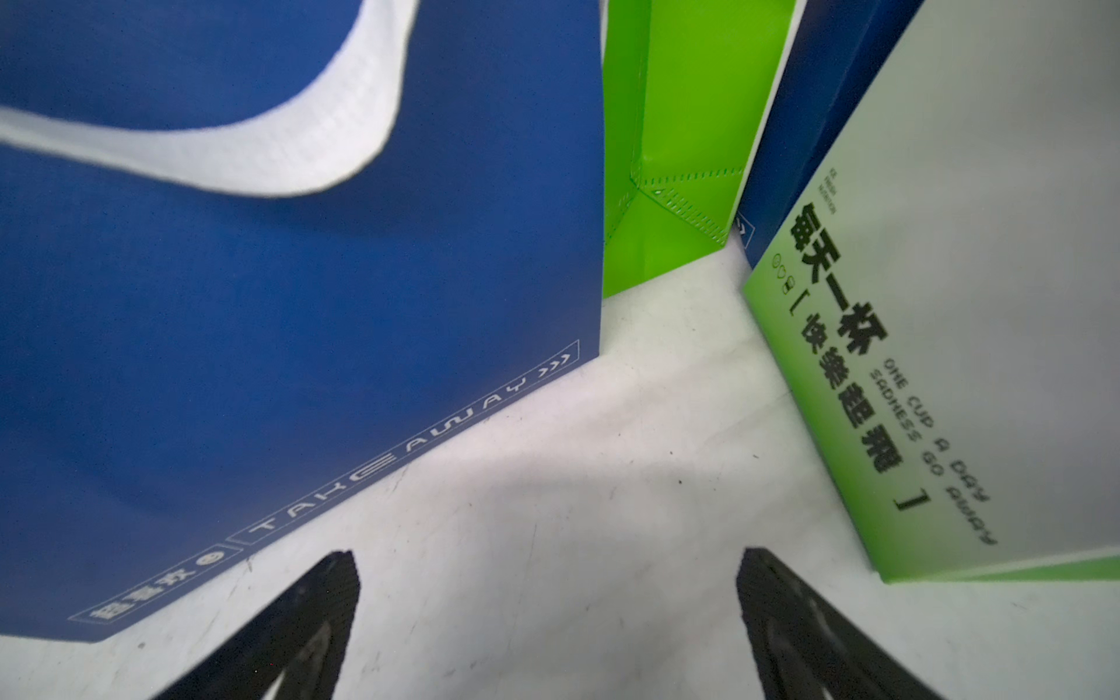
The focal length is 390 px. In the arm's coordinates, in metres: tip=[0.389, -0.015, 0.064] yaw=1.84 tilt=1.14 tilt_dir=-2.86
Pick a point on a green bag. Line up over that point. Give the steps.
Green bag: at (694, 59)
Where the gripper would land: (549, 604)
Error right in the picture ≈ 0.050 m
Error up in the picture ≈ 0.133 m
Picture right, in the arm's axes = (cos(yaw), sin(yaw)) = (cos(1.84), sin(1.84)) = (-0.266, 0.964)
Picture up, in the arm's axes = (-sin(yaw), cos(yaw)) = (-0.964, -0.266)
Move = error right · picture right + error up · picture up = 0.050 · (-0.266, 0.964) + 0.133 · (-0.964, -0.266) = (-0.142, 0.013) m
New position = tip + move = (0.389, -0.015) + (-0.142, 0.013) = (0.247, -0.002) m
Distance to move = √((-0.142)² + 0.013²) = 0.143 m
Lined up already (within 0.02 m)? 0.143 ≥ 0.02, so no
